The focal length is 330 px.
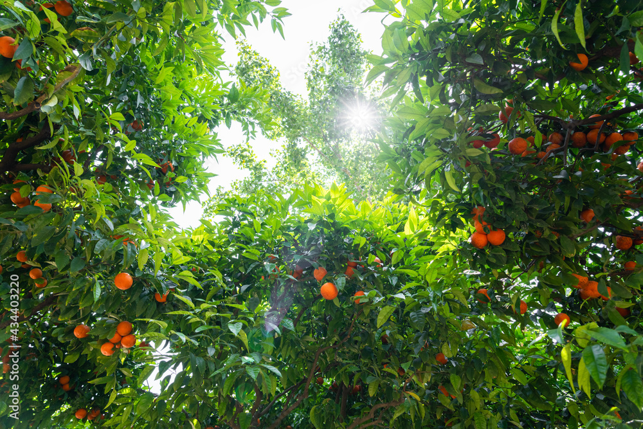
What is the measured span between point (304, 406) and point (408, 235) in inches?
57.1

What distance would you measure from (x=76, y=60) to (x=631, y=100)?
238 cm

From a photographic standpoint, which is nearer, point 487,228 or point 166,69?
point 487,228

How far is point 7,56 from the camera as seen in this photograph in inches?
45.2

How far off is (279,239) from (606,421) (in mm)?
1505

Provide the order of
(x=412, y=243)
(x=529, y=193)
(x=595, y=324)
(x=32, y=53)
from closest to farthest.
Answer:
1. (x=595, y=324)
2. (x=32, y=53)
3. (x=529, y=193)
4. (x=412, y=243)

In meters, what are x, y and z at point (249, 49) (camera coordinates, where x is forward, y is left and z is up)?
(7.24, 1.56, 3.60)

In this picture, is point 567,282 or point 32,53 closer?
point 32,53

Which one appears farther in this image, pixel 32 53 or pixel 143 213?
pixel 143 213

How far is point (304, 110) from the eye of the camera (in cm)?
743

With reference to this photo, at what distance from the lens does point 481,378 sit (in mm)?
1519

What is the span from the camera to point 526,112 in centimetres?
126

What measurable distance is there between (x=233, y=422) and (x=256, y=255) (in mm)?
984

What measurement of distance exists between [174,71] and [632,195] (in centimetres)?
283

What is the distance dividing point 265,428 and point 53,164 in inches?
78.5

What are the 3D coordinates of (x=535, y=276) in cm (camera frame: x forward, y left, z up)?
(153, -99, -29)

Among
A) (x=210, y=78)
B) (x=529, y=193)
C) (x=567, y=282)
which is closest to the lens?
(x=567, y=282)

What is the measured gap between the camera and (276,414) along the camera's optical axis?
2.28 m

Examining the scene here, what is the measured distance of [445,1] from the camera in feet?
4.21

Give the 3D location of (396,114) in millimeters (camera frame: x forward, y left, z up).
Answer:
(1373, -309, 414)

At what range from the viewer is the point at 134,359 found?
228 cm

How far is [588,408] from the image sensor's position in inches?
51.8

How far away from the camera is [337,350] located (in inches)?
69.7
